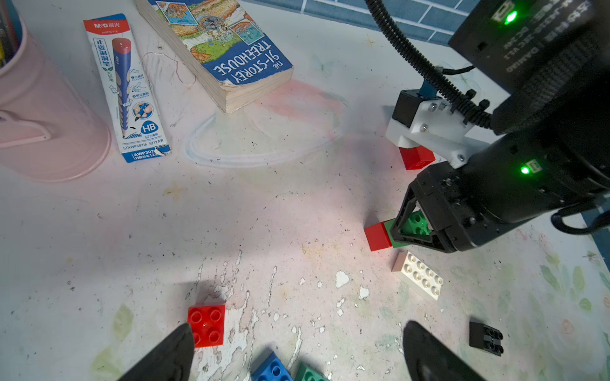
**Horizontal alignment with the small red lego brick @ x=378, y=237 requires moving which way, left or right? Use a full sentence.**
Horizontally, the small red lego brick @ x=378, y=237 is offset from the gripper to the right.

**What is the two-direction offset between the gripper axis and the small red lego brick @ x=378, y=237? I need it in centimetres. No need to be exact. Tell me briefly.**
You'd move 11 cm right and 8 cm down.

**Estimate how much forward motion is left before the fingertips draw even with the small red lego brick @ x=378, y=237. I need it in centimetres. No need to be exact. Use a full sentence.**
The gripper's remaining advance to be level with the small red lego brick @ x=378, y=237 is 17 cm.

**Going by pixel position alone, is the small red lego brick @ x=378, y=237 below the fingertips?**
No.

